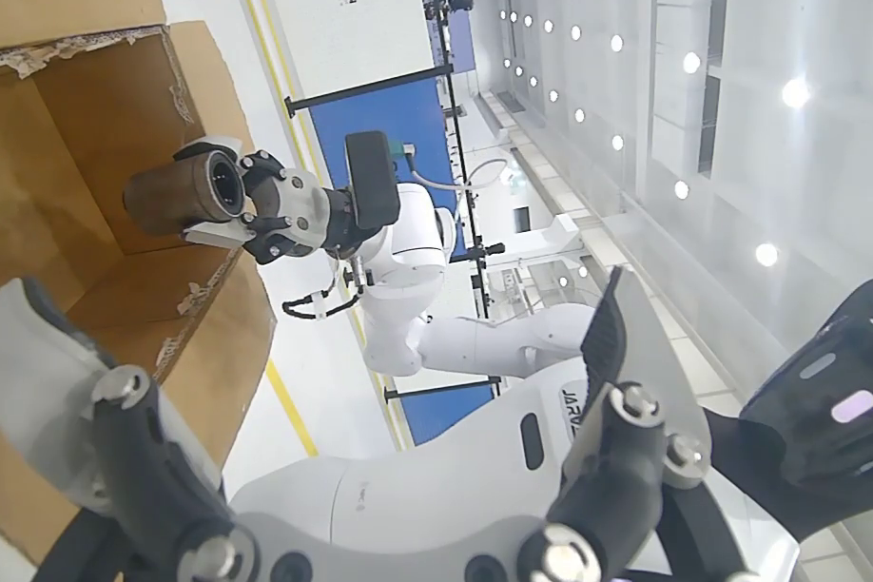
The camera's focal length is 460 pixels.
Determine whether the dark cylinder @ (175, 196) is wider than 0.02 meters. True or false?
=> True.
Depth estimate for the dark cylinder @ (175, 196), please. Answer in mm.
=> 318 millimeters.
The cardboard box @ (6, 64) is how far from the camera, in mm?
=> 244 millimeters.
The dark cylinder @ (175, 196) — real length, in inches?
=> 3.3 inches.
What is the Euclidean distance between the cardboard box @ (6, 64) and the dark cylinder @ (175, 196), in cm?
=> 11.9 centimeters.
